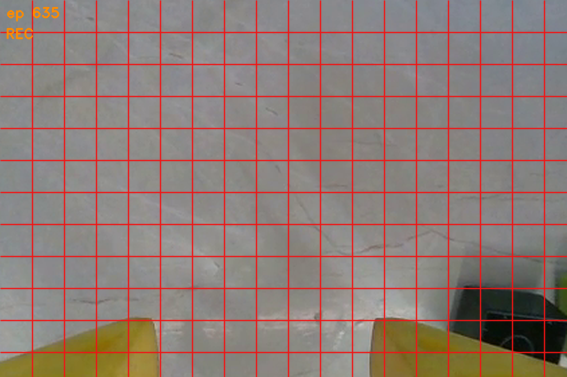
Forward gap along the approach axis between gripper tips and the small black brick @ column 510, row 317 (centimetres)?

6.9 centimetres

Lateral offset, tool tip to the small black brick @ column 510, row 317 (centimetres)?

Right by 8.6 centimetres

